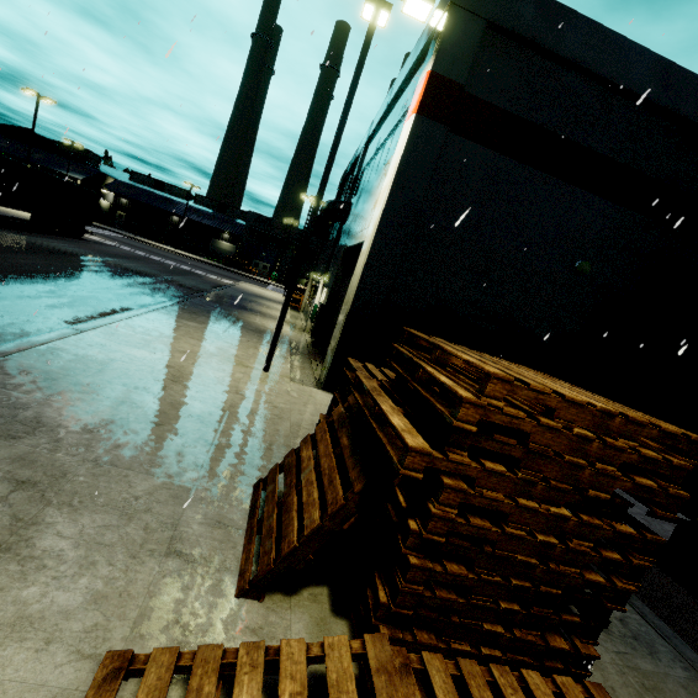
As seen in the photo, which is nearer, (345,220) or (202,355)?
(202,355)

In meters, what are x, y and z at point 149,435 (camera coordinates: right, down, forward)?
(-2.90, 1.27, 5.58)

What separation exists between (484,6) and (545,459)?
37.2 ft

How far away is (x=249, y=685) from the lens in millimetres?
2413

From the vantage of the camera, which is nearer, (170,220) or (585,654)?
(585,654)

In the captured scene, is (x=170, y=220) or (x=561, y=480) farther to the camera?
(x=170, y=220)

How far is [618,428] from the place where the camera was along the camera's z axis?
2965mm

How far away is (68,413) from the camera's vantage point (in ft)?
17.7

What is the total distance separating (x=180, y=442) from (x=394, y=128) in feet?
43.3

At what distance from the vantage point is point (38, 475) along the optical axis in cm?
404

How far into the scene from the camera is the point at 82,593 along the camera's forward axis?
9.74 feet

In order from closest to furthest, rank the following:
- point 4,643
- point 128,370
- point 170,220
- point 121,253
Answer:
point 4,643
point 128,370
point 121,253
point 170,220

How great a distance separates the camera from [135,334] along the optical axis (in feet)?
33.3

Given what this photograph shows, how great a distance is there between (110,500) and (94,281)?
15.6 meters

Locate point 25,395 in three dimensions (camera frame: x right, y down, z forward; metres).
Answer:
(-4.67, 0.67, 5.48)

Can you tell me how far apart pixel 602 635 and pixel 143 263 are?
32728 millimetres

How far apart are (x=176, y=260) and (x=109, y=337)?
37604 millimetres

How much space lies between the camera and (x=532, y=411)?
3.03m

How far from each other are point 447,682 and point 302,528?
1.73m

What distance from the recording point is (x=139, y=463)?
487 cm

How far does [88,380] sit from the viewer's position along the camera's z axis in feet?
21.7

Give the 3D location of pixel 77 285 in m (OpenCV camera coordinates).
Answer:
(-10.37, -2.41, 14.68)

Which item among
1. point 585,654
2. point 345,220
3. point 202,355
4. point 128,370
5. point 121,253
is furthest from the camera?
point 121,253
